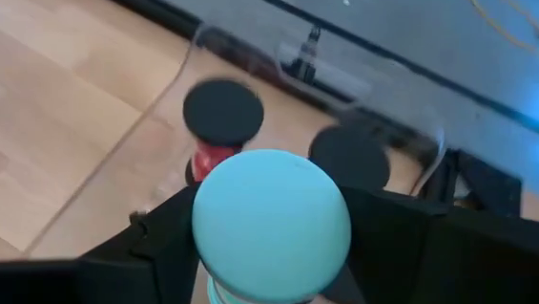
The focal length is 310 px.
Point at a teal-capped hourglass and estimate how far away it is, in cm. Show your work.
Pixel: (272, 231)
Edges: (199, 249), (347, 213)
Span in the image = sqrt((347 - 199)^2 + (249 - 213)^2) = 152 px
Actual span ≈ 4.2 cm
Distance = focal length * actual span / span in the image = 310 * 4.2 / 152 = 8.6 cm
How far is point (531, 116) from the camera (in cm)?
160.6
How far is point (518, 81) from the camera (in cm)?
171.3
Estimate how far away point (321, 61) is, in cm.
31.3
